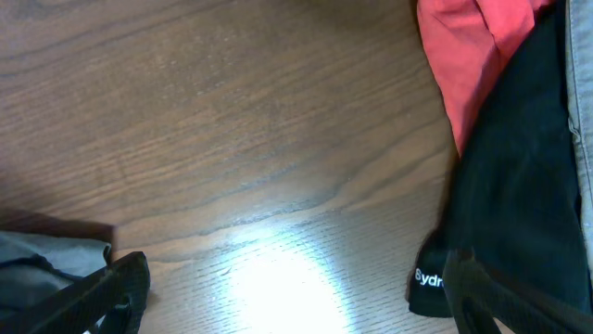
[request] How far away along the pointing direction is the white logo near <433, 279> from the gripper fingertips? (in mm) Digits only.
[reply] 117
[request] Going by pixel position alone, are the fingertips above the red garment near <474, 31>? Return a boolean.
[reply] false
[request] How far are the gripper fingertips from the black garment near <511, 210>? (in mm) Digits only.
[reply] 219
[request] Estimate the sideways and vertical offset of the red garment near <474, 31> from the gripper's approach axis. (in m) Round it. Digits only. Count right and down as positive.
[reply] (+0.13, -0.07)
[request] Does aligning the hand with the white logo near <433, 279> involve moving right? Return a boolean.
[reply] true
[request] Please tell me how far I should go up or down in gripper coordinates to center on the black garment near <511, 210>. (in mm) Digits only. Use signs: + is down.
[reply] +57
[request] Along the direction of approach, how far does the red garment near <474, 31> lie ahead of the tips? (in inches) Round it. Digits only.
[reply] 7
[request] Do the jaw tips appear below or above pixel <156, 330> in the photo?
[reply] above
